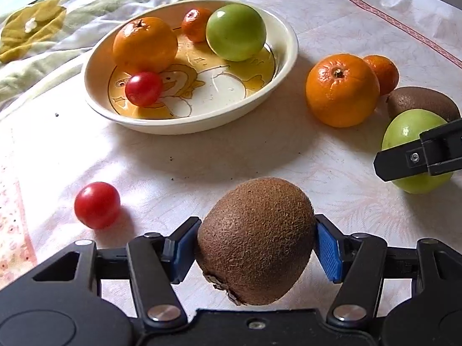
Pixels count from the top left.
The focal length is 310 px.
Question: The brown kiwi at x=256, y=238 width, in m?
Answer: about 0.047m

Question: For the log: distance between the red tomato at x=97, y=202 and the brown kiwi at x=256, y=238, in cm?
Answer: about 12.4cm

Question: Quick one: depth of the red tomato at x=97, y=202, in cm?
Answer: about 18.6cm

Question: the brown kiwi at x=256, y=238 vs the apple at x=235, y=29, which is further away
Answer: the apple

